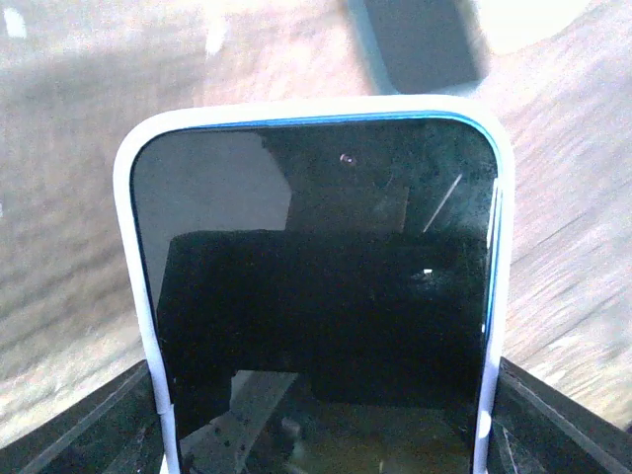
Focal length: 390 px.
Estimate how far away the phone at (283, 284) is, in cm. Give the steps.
Real size ≈ 7.5 cm
Edge pixels: (131, 284), (507, 284)
Apparent size = 507 - 131 = 376 px
Depth = focal length · real size / apparent size = 390 · 7.5 / 376 = 7.8 cm
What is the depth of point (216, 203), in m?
0.072
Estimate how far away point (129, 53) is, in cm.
16.5
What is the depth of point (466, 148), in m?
0.069
